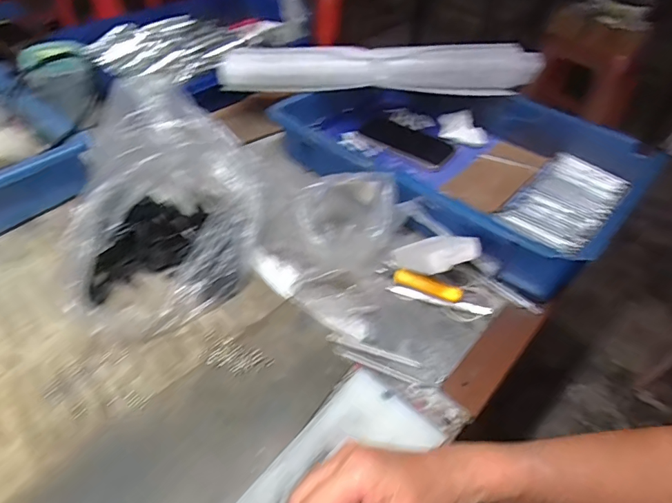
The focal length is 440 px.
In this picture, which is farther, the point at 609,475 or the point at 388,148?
the point at 388,148

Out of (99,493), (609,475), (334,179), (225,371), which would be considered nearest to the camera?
(609,475)

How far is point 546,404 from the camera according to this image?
102.1 cm

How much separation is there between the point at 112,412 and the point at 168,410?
47 millimetres

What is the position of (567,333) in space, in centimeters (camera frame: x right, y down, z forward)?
(62.4, 22.2, 119.8)

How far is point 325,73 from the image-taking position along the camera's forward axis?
23.68 inches

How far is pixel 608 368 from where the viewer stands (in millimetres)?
1072

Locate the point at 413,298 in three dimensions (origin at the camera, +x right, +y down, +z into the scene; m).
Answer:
(0.082, 0.050, 0.470)

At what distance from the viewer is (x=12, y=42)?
1.872 meters

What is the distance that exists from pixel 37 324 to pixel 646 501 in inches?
20.45

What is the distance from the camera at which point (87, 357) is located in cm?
41.0

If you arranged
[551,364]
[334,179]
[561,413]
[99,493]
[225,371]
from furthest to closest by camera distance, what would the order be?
[551,364] → [561,413] → [334,179] → [225,371] → [99,493]

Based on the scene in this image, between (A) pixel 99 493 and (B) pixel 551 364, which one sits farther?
(B) pixel 551 364

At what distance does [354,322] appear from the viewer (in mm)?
448

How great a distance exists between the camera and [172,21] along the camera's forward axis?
30.28 inches

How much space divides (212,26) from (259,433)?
0.677m

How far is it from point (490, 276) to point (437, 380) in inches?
5.46

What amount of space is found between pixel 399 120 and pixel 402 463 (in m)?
0.549

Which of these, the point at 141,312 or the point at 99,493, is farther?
the point at 141,312

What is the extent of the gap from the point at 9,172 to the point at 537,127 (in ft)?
2.113

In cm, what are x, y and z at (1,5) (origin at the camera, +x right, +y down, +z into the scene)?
(-129.6, -95.4, 172.4)

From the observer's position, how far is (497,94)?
0.608 meters

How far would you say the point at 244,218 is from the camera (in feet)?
1.490
